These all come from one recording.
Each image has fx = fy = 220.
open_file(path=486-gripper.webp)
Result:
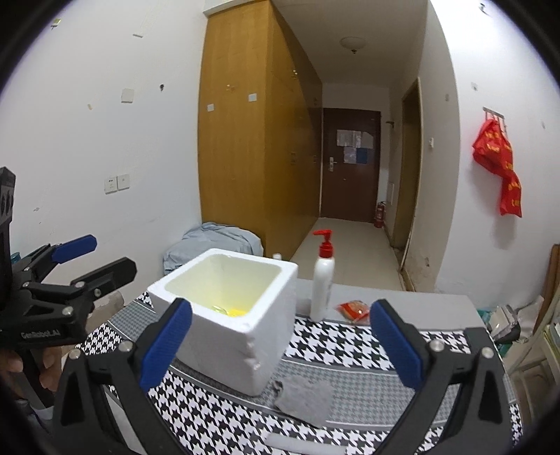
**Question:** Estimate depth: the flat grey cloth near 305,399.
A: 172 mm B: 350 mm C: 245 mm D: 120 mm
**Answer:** C

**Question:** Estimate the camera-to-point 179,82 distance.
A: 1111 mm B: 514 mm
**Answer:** A

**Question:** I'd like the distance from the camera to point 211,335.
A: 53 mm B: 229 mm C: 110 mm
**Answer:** B

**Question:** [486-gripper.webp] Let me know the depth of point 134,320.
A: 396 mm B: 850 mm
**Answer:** A

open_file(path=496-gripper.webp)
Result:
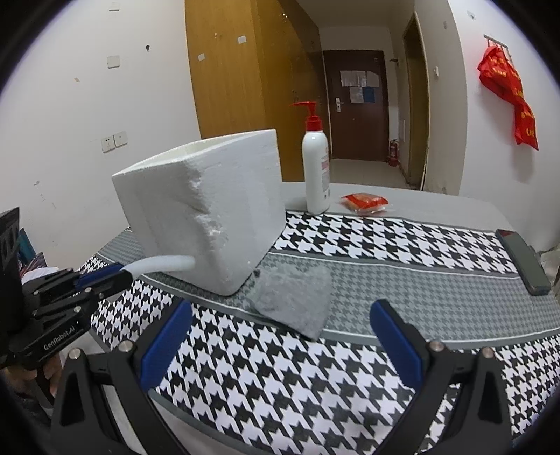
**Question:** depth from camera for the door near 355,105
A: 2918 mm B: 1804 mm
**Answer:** A

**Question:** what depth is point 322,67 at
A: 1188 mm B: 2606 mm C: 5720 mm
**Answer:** B

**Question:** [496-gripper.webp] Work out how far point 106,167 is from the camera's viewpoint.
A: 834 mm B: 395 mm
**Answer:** A

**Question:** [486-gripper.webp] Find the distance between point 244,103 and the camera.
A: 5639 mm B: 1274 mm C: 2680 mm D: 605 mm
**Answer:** B

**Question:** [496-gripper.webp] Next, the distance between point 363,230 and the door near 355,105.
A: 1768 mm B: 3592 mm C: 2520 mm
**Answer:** B

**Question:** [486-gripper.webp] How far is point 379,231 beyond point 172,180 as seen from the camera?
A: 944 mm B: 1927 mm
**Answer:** B

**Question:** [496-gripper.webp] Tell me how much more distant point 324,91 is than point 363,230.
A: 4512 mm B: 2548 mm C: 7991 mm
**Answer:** B

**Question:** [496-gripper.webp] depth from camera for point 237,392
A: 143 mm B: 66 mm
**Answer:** A

